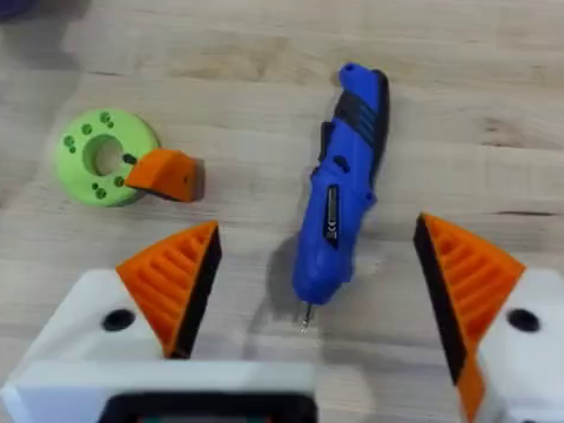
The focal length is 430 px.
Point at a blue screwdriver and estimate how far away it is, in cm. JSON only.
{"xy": [354, 135], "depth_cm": 35.3}
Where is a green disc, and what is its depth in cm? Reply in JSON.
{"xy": [103, 125], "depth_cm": 38.4}
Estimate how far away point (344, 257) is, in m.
0.342
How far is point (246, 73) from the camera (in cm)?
40.5
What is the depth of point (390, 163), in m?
0.388
